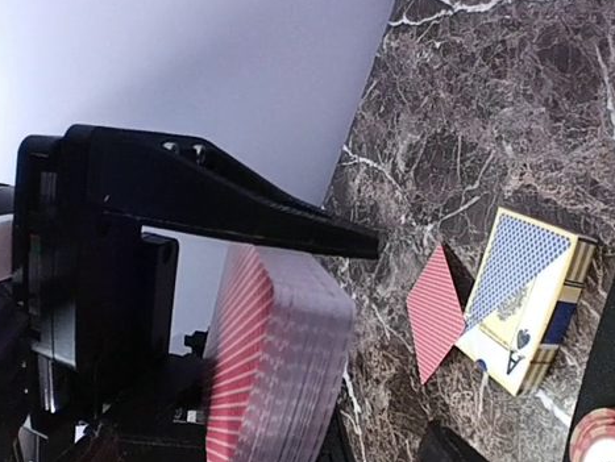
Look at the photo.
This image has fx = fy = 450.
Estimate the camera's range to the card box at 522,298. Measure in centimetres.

Approx. 22.5 cm.

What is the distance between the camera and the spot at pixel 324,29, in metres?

Approx. 0.508 m.

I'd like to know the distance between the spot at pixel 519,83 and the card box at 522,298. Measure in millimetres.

Approx. 147 mm.

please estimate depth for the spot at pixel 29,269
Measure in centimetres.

Approx. 11.1 cm.

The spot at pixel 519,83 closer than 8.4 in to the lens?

No.

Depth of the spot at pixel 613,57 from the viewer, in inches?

Approx. 7.9 in.

